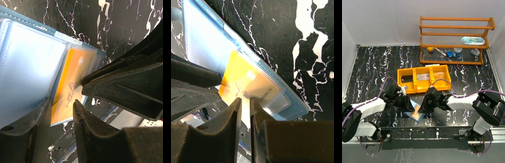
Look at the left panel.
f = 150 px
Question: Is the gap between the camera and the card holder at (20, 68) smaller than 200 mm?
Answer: Yes.

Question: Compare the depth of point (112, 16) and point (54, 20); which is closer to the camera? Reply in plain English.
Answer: It's point (54, 20).

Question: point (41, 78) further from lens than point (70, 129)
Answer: No.

